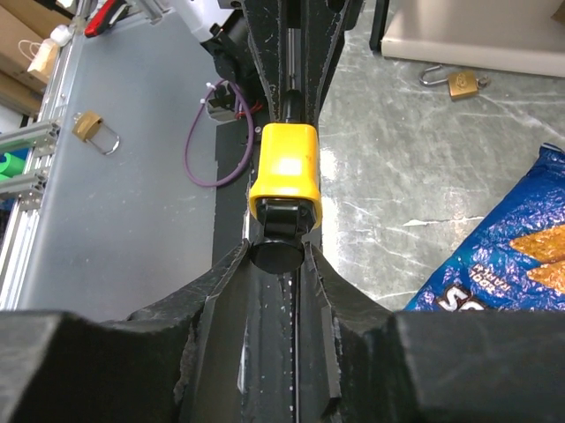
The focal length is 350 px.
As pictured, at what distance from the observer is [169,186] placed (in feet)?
1.84

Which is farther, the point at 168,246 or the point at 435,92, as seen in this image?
the point at 168,246

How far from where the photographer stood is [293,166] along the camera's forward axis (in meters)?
0.14

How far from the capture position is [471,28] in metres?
0.45

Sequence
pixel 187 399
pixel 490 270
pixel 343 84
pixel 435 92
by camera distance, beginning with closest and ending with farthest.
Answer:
pixel 187 399 → pixel 490 270 → pixel 435 92 → pixel 343 84

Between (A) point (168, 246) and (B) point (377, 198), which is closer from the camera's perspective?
(B) point (377, 198)

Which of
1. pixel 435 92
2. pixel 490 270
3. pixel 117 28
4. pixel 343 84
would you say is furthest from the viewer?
pixel 117 28

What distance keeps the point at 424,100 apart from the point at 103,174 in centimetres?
54.6

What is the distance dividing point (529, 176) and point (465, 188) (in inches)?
2.51

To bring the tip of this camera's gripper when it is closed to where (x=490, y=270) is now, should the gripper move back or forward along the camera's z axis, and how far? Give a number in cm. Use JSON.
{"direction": "forward", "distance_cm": 19.6}

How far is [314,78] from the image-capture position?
155 mm

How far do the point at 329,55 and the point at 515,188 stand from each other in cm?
32.2

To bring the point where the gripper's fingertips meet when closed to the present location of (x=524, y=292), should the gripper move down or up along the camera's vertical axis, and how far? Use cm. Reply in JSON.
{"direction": "down", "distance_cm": 6.1}

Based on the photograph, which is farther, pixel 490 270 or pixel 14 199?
pixel 14 199

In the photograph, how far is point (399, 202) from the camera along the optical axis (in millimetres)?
431

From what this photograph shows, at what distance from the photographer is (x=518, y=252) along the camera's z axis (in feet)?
1.12

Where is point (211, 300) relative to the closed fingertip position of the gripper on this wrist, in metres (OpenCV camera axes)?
(-0.014, 0.004, -0.064)

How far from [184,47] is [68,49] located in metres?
0.35

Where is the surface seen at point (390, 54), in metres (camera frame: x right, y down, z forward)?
(0.146, -0.223, 0.496)

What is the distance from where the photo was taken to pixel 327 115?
1.672 ft

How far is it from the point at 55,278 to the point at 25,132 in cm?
33.9

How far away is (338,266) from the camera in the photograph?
1.410ft

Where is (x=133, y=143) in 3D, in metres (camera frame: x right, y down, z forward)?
(-0.279, -0.120, 0.623)

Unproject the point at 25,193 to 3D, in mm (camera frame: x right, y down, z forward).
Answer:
(-509, -31, 663)

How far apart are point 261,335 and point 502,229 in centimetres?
29.8

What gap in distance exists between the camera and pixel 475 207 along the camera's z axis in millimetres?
399

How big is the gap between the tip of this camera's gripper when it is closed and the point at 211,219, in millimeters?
377
